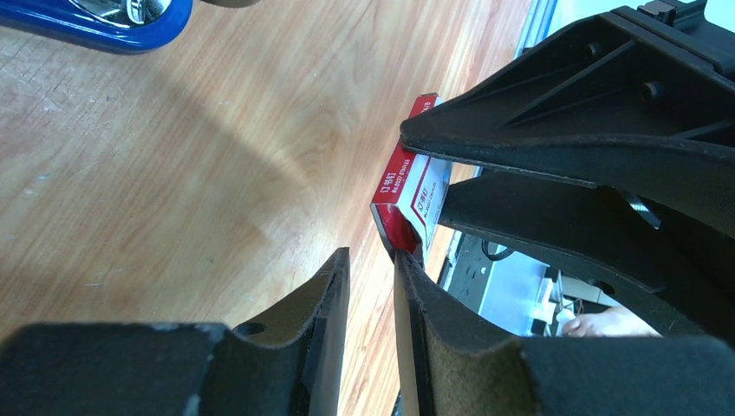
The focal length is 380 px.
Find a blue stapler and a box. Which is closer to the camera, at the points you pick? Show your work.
Blue stapler: at (118, 26), depth ≈ 8.7 cm
Box: at (409, 195), depth ≈ 13.0 cm
Comparison: 8.7 < 13.0
Closer to the camera: blue stapler
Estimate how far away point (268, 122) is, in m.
0.137
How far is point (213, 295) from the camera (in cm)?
13.0
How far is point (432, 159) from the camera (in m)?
0.150
